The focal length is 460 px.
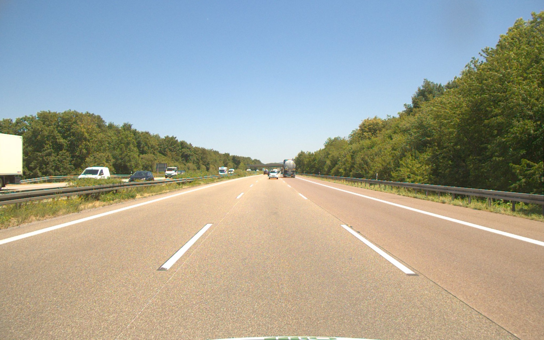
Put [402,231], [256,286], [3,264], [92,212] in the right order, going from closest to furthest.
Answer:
1. [256,286]
2. [3,264]
3. [402,231]
4. [92,212]

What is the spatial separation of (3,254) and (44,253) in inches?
27.4

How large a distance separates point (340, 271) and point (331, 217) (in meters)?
7.95

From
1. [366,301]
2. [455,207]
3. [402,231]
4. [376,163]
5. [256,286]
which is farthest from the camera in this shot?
[376,163]

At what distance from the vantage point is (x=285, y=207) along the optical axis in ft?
62.2

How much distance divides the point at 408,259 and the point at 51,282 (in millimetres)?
5616

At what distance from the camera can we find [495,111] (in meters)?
29.1

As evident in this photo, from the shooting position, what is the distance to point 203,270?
273 inches

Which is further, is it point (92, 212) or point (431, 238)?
point (92, 212)

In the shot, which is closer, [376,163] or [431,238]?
[431,238]

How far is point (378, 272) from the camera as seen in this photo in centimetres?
691

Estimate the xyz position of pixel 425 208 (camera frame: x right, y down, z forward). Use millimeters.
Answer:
(6089, 1616, 18637)

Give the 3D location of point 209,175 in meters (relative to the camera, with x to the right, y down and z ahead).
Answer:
(-8.84, 1.01, 60.06)

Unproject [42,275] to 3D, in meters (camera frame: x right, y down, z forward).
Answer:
(-3.38, 1.49, 6.63)

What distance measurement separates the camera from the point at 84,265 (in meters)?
7.26

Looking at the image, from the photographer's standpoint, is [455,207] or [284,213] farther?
[455,207]

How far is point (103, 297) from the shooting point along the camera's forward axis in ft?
17.8

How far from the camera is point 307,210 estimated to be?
17.7 m

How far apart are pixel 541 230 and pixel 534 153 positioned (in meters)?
16.7

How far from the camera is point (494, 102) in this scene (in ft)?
99.0

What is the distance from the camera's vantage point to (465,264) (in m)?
7.55

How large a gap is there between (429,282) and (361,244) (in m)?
3.27

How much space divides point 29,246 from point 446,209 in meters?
15.1
